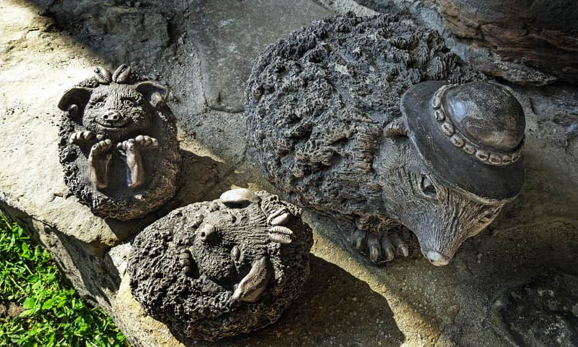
- Grasp planning: width of the round stone carving near (221, 265) (cm)?
- about 14.6 centimeters
- Looking at the picture, what's the actual width of the stone hat near (469, 136) (cm)?
- about 10.0 centimeters
- How far is the round stone carving near (221, 265) from me, looking through this camera (cm)?
- about 56.6 centimeters
- Figure out the length of the hat brim near (454, 157). Measure in cm.
- about 9.9 centimeters
